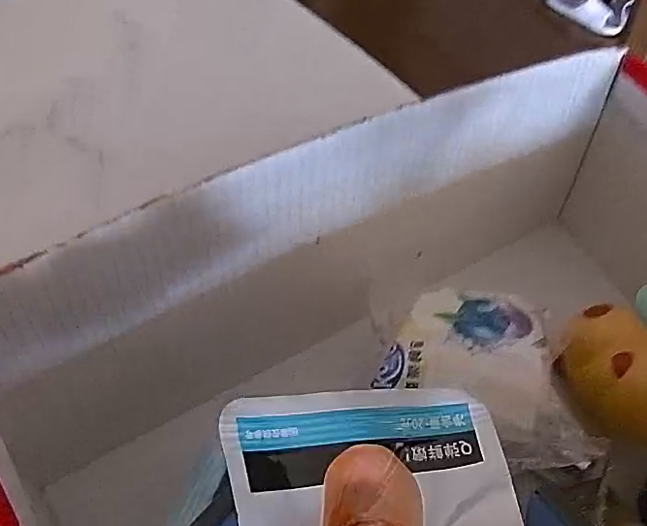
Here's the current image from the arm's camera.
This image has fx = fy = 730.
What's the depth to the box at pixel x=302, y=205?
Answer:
Estimated at 0.237m.
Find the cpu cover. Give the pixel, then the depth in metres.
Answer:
This photo doesn't show any cpu cover.
